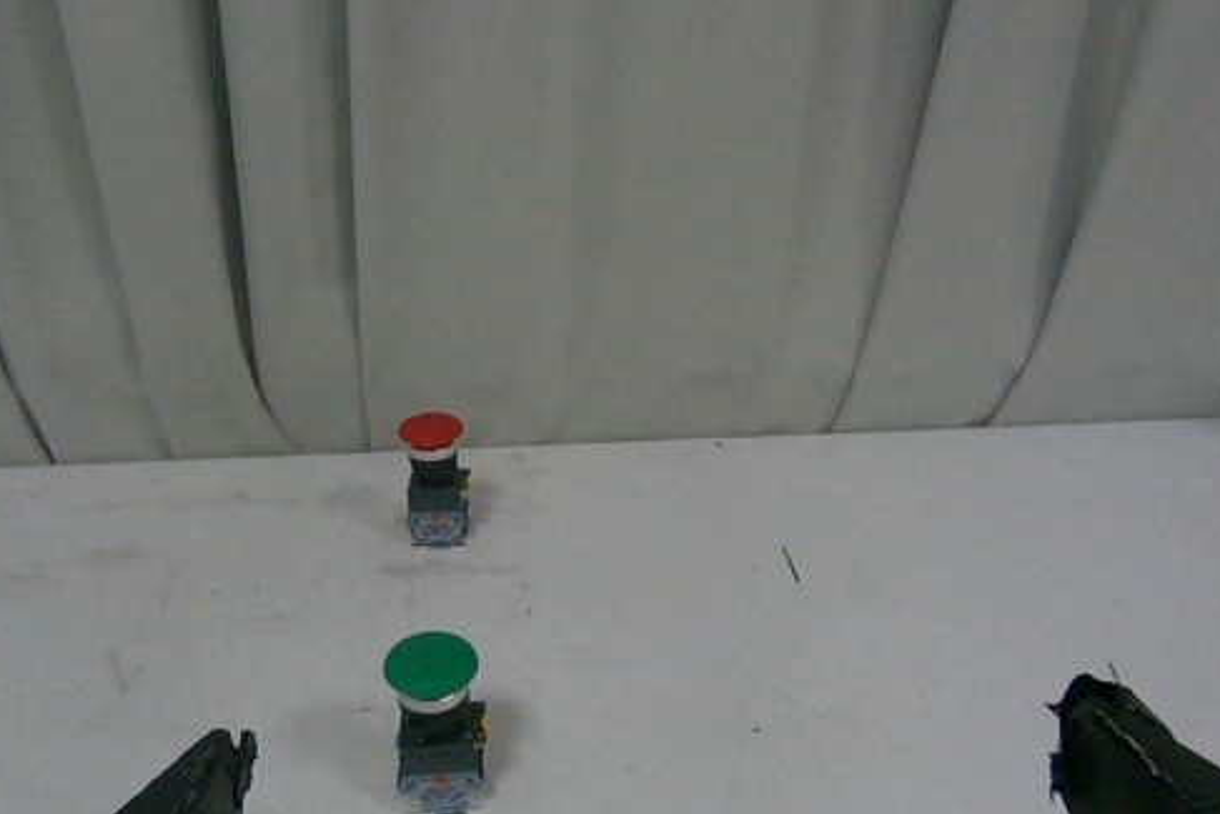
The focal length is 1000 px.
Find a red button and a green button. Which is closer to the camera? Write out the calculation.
Red button: at (427, 434), depth ≈ 57.7 cm
Green button: at (427, 667), depth ≈ 39.4 cm
Compare the depths: 39.4 < 57.7
Answer: green button
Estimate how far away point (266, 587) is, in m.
0.58
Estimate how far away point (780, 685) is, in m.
0.49
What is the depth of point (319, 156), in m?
0.58
